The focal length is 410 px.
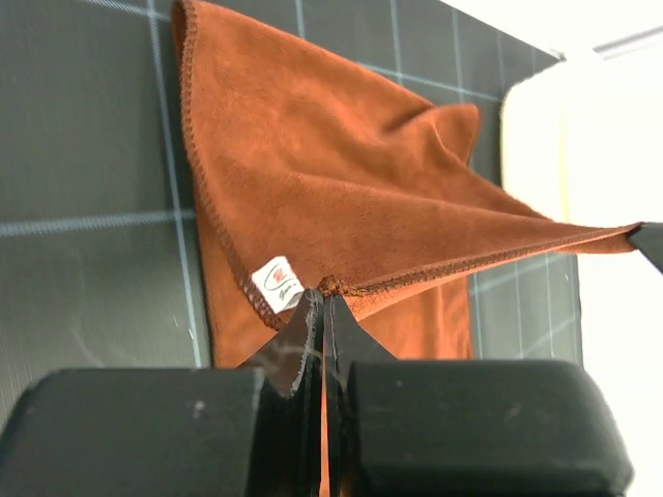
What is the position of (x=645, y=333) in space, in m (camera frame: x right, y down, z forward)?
(0.528, 0.140, 0.677)

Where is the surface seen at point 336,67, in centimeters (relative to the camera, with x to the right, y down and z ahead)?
(0.3, -13.1, 29.0)

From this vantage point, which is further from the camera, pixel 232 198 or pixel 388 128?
pixel 388 128

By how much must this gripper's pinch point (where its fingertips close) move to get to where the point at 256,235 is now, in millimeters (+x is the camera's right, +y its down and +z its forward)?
(-36, -26, 61)

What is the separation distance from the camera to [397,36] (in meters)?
0.36

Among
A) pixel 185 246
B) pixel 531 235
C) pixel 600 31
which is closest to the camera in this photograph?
pixel 185 246

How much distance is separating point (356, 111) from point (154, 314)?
205 millimetres

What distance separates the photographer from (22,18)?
178 mm

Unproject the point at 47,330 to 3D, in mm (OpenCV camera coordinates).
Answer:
(-129, 36, 182)

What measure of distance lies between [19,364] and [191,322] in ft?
0.26

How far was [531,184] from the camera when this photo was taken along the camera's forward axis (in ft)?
1.50

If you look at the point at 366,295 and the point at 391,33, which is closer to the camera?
the point at 366,295

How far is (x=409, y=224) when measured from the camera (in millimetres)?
242

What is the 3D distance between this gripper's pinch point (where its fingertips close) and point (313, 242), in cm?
7.8

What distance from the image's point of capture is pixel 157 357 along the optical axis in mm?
215

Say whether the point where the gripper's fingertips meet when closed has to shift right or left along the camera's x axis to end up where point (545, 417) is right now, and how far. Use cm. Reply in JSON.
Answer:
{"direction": "right", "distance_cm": 2.0}

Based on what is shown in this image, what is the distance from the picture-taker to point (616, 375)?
71.7cm

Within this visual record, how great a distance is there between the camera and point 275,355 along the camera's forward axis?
0.09m

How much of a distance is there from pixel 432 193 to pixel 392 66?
116 millimetres

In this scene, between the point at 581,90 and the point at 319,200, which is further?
the point at 581,90

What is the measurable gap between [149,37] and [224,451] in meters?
0.24

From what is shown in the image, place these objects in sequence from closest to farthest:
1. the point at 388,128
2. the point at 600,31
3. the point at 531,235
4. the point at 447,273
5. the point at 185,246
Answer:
the point at 447,273, the point at 185,246, the point at 531,235, the point at 388,128, the point at 600,31

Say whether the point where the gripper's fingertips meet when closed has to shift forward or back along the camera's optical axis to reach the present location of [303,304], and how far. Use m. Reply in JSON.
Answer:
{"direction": "back", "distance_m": 0.022}

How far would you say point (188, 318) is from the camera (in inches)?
8.92

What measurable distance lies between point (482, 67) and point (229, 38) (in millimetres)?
335

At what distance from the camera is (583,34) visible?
0.61 metres

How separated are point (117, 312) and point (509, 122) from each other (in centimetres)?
44.7
